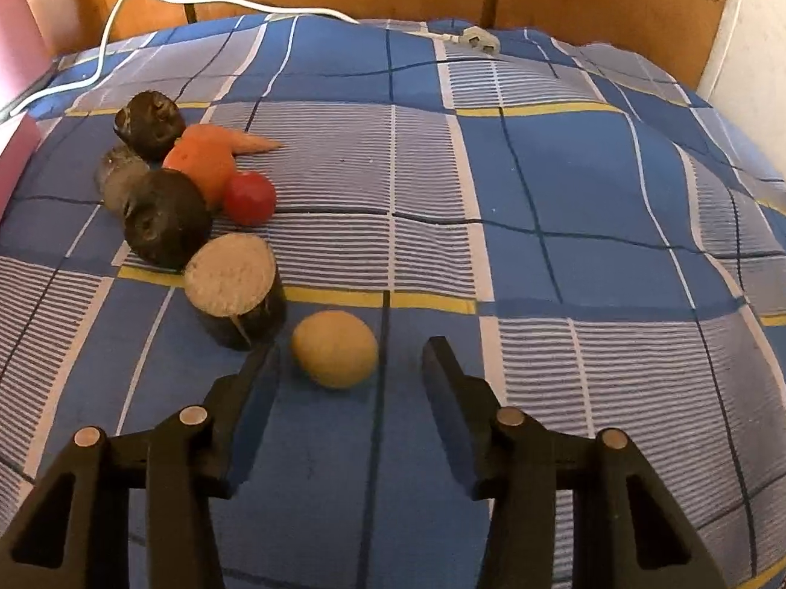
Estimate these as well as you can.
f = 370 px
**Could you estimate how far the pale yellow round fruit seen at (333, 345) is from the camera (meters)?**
The camera is 0.114 m from the pale yellow round fruit seen at (333, 345).

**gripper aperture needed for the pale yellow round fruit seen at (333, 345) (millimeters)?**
Probably around 25 mm.

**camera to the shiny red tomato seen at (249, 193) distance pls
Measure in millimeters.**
Maybe 163 mm.

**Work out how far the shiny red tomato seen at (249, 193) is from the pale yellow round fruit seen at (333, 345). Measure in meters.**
Around 0.084 m.

